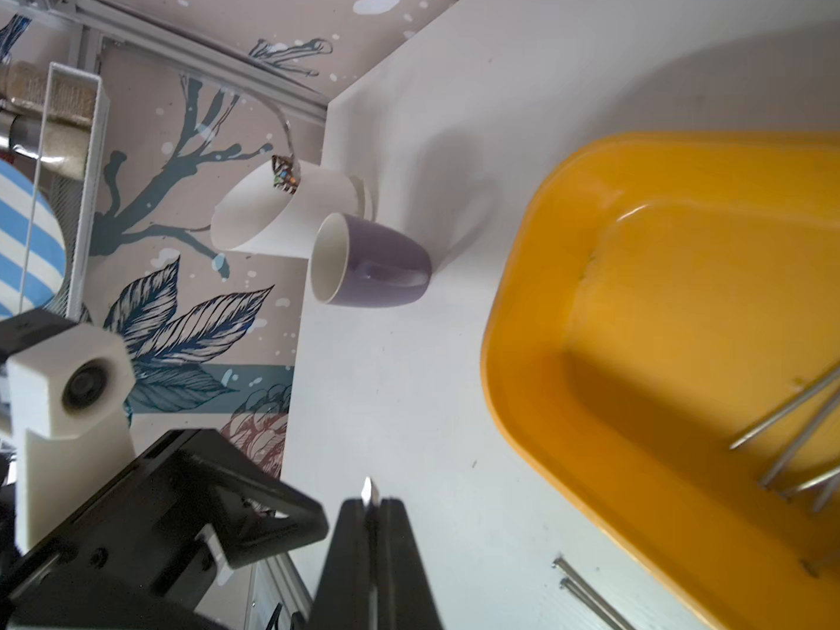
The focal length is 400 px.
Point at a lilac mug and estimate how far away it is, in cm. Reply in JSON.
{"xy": [368, 267], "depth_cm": 33.7}
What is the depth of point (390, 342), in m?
0.442
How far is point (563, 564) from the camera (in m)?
0.253
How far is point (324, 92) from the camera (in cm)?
66.9
